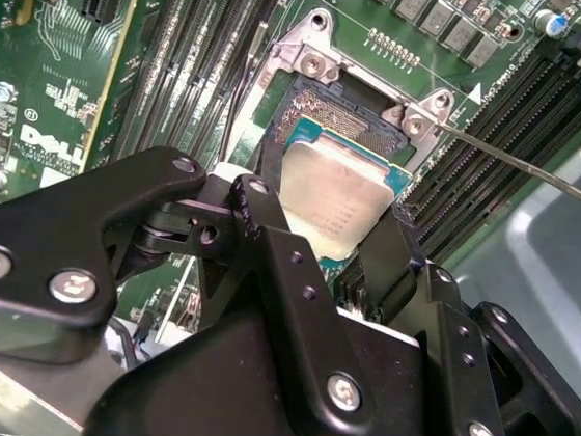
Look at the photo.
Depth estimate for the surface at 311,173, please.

14.0cm

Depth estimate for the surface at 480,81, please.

15.2cm

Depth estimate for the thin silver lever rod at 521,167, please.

11.5cm

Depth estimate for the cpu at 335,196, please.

14.5cm

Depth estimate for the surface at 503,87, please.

15.3cm

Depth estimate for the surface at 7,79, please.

15.8cm

